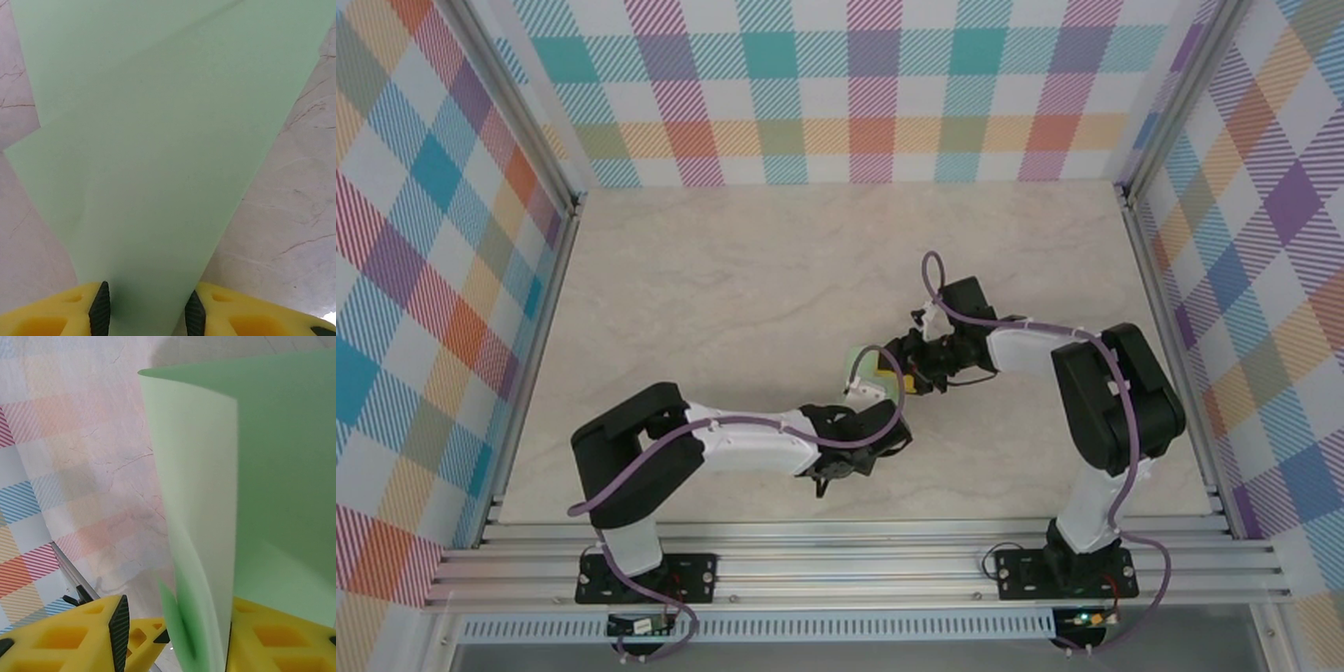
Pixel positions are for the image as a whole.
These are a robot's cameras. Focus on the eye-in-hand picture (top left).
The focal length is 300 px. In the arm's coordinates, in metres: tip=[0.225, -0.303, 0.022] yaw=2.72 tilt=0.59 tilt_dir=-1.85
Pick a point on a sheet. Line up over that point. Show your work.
Sheet: at (164, 153)
Going straight down, the gripper lands at: (148, 294)
Offset right in the picture ~ 0.006 m
Offset up in the picture ~ 0.046 m
Picture right, in the arm's axes = (cos(yaw), sin(yaw)) = (cos(2.72), sin(2.72)) = (-0.912, 0.409)
Picture up, in the arm's axes = (-sin(yaw), cos(yaw)) = (-0.409, -0.912)
Move = offset right * picture right + offset up * picture up = 0.006 * (-0.912, 0.409) + 0.046 * (-0.409, -0.912) = (-0.024, -0.039) m
Goal = tip + move = (0.225, -0.303) + (-0.024, -0.039) = (0.201, -0.342) m
Distance to move = sqrt((-0.024)**2 + (-0.039)**2) = 0.046 m
Lined up before the move (within 0.02 m)? 0.046 >= 0.02, so no
